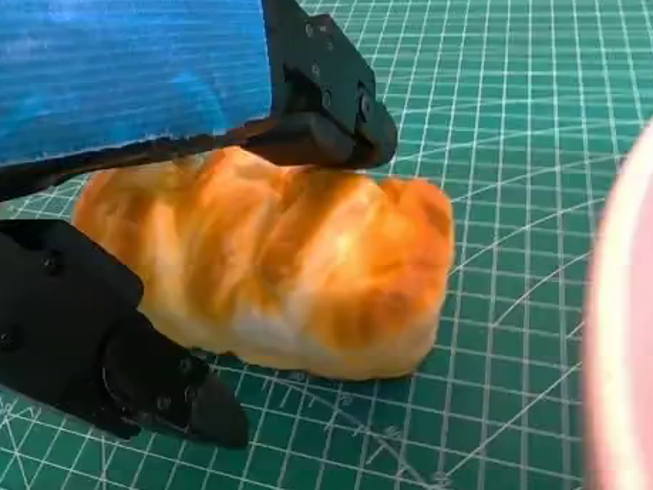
how far the elongated bread at <275, 264> from the point at <179, 84>
(A) 175 millimeters
(B) 47 millimeters
(C) 113 millimeters
(D) 73 millimeters
(D) 73 millimeters
Distance of the elongated bread at <275, 264> from the lens?
(A) 268 millimeters
(B) 137 millimeters
(B) 137 millimeters
From where the camera stands, is the point at <199, 97> or the point at <470, 202> closer?
(A) the point at <470, 202>
(B) the point at <199, 97>
(B) the point at <199, 97>
Let me check the distance from the point at <470, 202> to the point at <68, 130>.
(A) 245 millimeters
(B) 157 millimeters
(B) 157 millimeters
What's the depth of the point at <117, 221> in this frame?
(A) 417 millimeters
(B) 247 millimeters
(C) 146 millimeters
(C) 146 millimeters
Compute the depth of the point at <68, 130> in camera coordinates.
(A) 36 millimeters
(B) 22 millimeters
(C) 98 millimeters
(D) 59 millimeters
(D) 59 millimeters
Camera distance of the point at <643, 91>?
(A) 106 millimeters
(B) 986 millimeters
(C) 222 millimeters
(D) 468 millimeters
(C) 222 millimeters
